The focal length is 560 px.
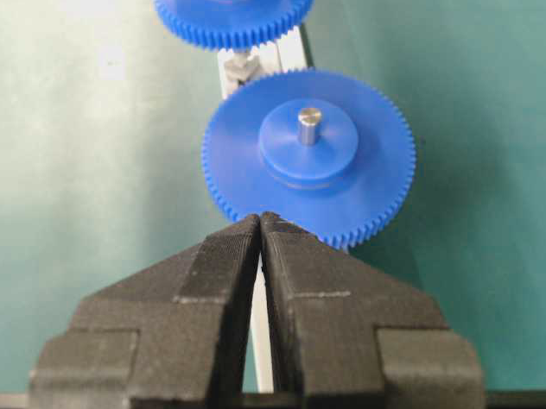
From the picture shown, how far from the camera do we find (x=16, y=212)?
357mm

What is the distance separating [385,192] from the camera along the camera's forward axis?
302mm

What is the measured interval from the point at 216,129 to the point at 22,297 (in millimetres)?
151

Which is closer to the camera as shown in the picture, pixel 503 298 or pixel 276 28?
pixel 276 28

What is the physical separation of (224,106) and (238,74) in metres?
0.054

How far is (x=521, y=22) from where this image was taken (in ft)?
1.426

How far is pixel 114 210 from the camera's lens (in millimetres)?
357

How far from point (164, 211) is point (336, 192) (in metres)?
0.116

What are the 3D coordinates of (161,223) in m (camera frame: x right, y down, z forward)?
(-0.070, 0.012, 0.351)

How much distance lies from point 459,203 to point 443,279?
54mm

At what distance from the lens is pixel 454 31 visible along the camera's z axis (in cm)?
43.0

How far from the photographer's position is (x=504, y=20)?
43.6cm

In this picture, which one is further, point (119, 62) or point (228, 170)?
point (119, 62)

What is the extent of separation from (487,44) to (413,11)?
0.205ft

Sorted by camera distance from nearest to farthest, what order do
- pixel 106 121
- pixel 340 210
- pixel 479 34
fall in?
pixel 340 210
pixel 106 121
pixel 479 34

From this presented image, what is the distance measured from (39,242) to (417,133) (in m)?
0.256

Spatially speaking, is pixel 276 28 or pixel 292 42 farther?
pixel 292 42

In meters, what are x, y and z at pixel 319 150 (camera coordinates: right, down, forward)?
(0.025, -0.029, 0.304)

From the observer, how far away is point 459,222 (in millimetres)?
350

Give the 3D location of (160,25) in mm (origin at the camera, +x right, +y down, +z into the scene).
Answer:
(-87, -139, 437)

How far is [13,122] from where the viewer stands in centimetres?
39.2

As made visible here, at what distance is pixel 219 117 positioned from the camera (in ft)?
1.072

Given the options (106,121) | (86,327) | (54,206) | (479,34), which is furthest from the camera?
(479,34)
